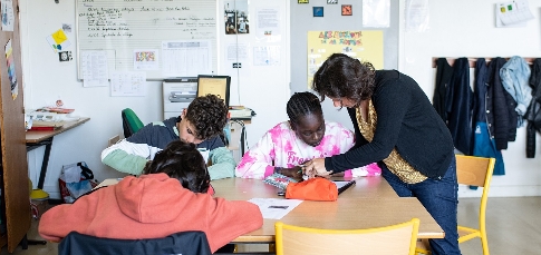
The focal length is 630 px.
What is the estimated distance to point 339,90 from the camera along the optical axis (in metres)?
2.30

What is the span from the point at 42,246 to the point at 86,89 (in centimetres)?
162

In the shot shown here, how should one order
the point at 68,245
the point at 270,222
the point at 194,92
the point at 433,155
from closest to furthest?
the point at 68,245, the point at 270,222, the point at 433,155, the point at 194,92

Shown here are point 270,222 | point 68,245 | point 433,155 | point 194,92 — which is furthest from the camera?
point 194,92

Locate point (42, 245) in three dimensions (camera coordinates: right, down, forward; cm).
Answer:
(-145, 76, 406)

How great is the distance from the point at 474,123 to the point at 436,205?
2.83 metres

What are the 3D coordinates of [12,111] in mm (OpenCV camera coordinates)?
(-1460, -89, 3598)

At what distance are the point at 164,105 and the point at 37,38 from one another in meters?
1.21

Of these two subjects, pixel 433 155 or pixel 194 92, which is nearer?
pixel 433 155

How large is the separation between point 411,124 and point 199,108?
87 centimetres

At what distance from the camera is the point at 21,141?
378cm

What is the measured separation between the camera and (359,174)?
2.71 meters

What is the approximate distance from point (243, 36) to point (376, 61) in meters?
1.12

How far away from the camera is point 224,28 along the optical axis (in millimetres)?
5143

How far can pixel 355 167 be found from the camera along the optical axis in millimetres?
2427

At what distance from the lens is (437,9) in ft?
16.8

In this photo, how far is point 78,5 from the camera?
513cm

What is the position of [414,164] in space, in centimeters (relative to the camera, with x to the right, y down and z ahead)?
(56, 14, 243)

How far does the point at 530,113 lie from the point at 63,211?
433 centimetres

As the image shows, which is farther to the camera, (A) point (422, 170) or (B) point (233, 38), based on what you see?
(B) point (233, 38)

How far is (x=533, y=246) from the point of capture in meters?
3.92

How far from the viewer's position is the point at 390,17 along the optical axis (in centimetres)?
513

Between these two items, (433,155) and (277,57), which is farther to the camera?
(277,57)
